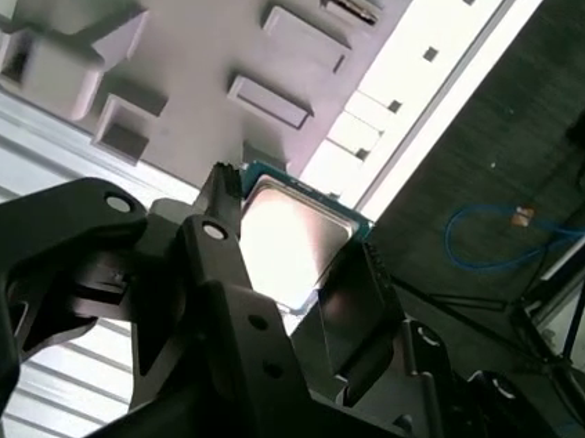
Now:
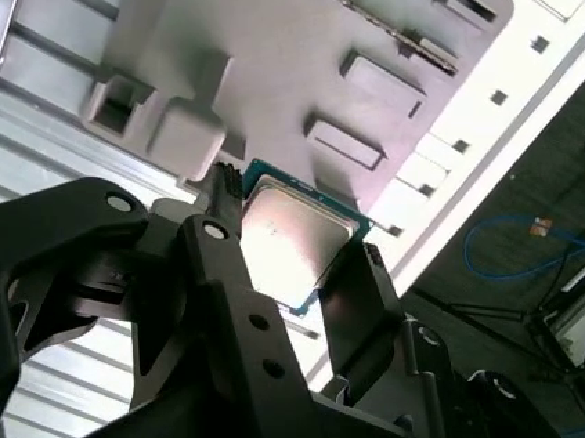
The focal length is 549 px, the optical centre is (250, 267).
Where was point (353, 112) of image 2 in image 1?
[277, 68]
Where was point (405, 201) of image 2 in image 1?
[340, 164]
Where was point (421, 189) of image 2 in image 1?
[356, 154]
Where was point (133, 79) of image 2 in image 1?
[45, 33]
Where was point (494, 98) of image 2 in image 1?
[426, 55]
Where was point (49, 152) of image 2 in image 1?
out of view
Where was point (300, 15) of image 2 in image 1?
out of view
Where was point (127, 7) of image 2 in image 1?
out of view
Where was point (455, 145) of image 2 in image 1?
[389, 106]
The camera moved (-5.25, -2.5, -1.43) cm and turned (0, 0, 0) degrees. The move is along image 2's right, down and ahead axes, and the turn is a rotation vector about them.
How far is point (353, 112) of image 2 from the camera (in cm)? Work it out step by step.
Match in image 1: (277, 68)
Lens distortion: small
Corrected for the turn = (277, 68) rotated by (0, 0, 0) degrees = (277, 68)
Disparity in x = 277 - 353 = -76 px
Pixels from centre = 277 - 250 = 27 px
Depth = (focal length · move right - pixels from centre · move ahead) / disparity = (549 · (-5.25) - 27 · (-1.43)) / (-76) = (-2882.25 - (-38.61)) / (-76) = -2843.64 / (-76) = 37.4 cm
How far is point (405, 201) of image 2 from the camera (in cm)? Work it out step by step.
Match in image 1: (340, 164)
Lens distortion: small
Corrected for the turn = (340, 164) rotated by (0, 0, 0) degrees = (340, 164)
Disparity in x = 340 - 405 = -65 px
Pixels from centre = 340 - 250 = 90 px
Depth = (focal length · move right - pixels from centre · move ahead) / disparity = (549 · (-5.25) - 90 · (-1.43)) / (-65) = (-2882.25 - (-128.7)) / (-65) = -2753.55 / (-65) = 42.4 cm
